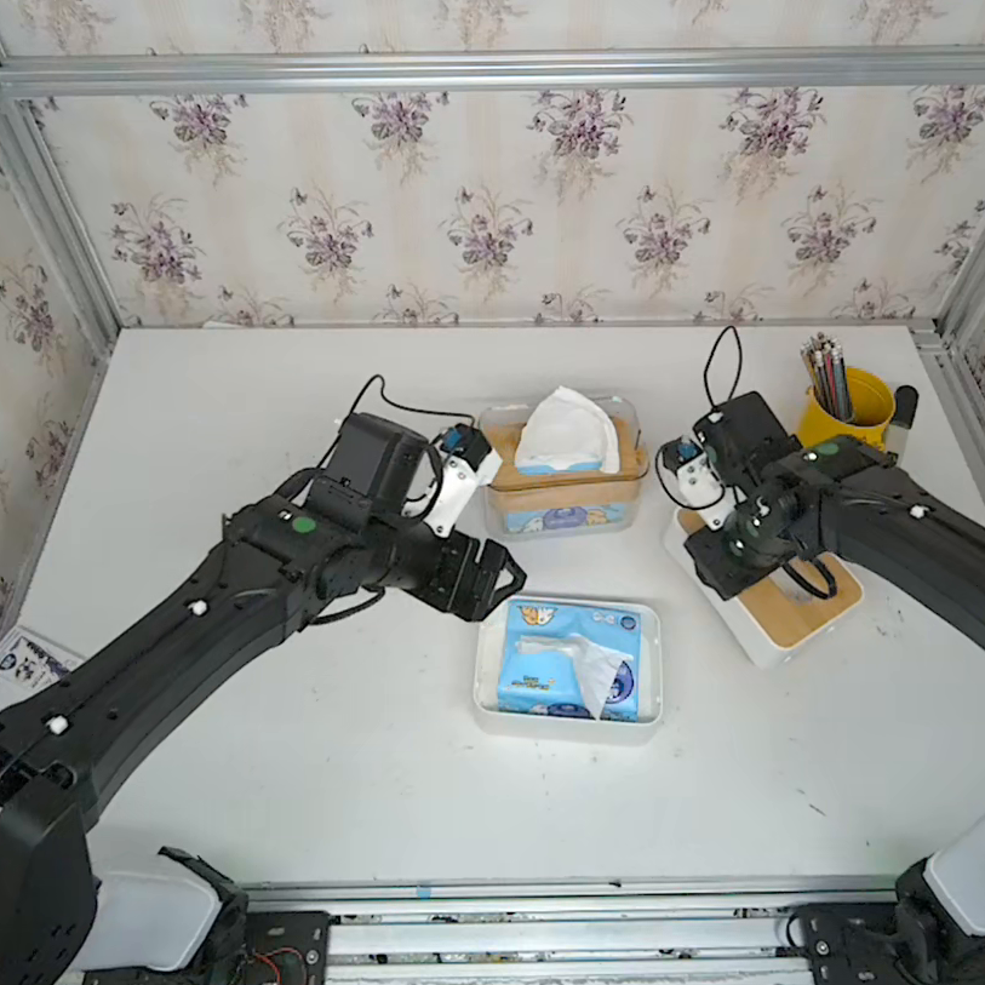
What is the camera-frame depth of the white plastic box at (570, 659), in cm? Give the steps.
Real size ≈ 13.1 cm
Edge pixels: (570, 590), (570, 728)
Size in pixels = 728 − 590 = 138 px
Focal length ≈ 890 px
Distance from the camera = focal length × real size ÷ size in pixels = 890 × 13.1 ÷ 138 = 84.5 cm
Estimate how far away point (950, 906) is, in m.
0.638
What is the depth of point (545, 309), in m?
1.257
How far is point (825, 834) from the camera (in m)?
0.824
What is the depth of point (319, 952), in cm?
74.5
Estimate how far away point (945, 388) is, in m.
1.194
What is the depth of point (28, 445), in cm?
107.6
